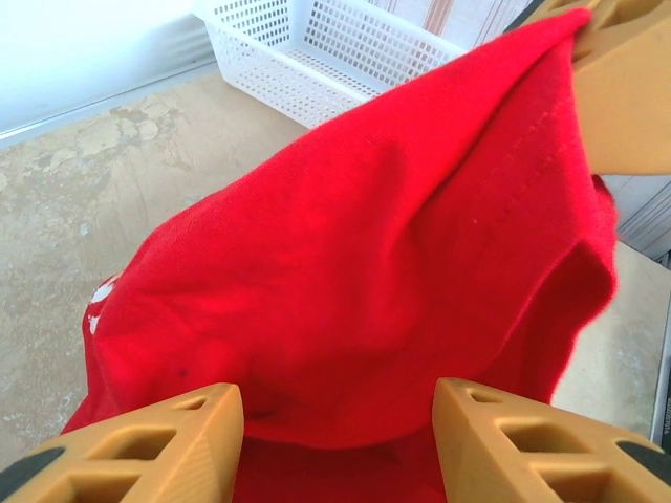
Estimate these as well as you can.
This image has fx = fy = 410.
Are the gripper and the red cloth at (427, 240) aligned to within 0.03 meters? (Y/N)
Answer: N
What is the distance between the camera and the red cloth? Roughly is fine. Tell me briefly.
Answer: Looks like 0.09 meters.
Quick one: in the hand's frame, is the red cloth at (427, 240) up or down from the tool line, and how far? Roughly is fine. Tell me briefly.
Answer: The gripper should go 0.04 meters up.
